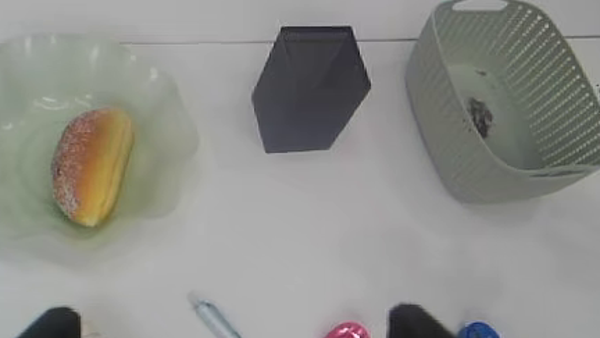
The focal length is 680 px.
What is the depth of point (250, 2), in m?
0.784
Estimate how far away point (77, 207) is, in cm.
56.7
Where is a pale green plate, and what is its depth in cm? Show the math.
Position in the image: (9, 107)
Opposite edges: (59, 233), (77, 34)
Size in pixels = sqrt((77 - 59)^2 + (233 - 34)^2) = 200 px
True size: about 18.8 cm
Depth = focal length * true size / size in pixels = 680 * 18.8 / 200 = 63.9 cm
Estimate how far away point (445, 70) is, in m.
0.675
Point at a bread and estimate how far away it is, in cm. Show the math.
Position in the image: (96, 142)
Opposite edges: (73, 220), (105, 108)
Size in pixels = sqrt((105 - 73)^2 + (220 - 108)^2) = 116 px
True size: about 10.5 cm
Depth = focal length * true size / size in pixels = 680 * 10.5 / 116 = 61.6 cm
